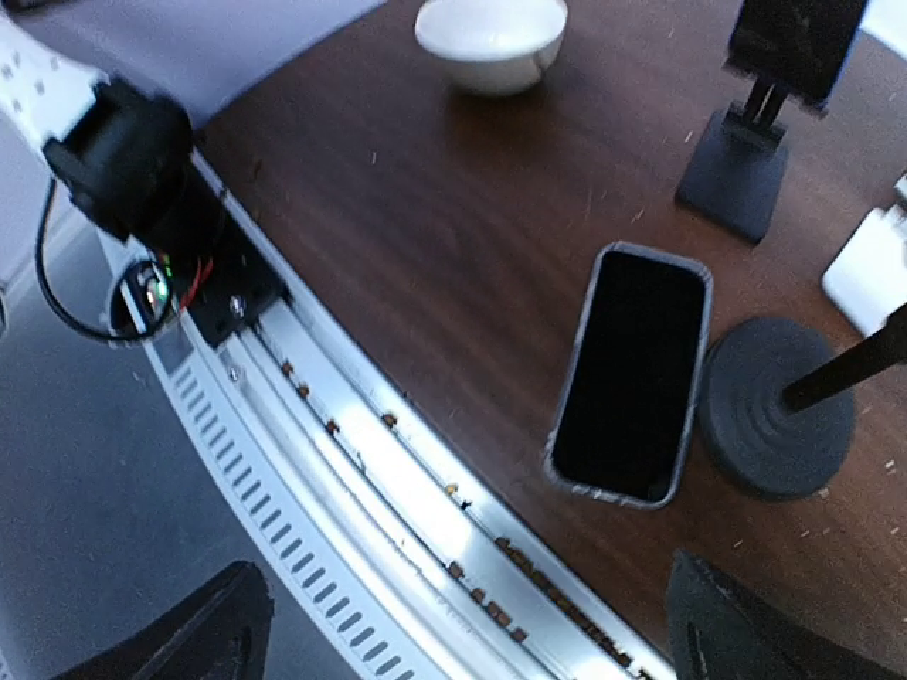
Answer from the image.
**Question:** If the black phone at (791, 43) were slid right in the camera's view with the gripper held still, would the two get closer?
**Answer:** No

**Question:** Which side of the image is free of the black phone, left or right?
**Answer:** Left

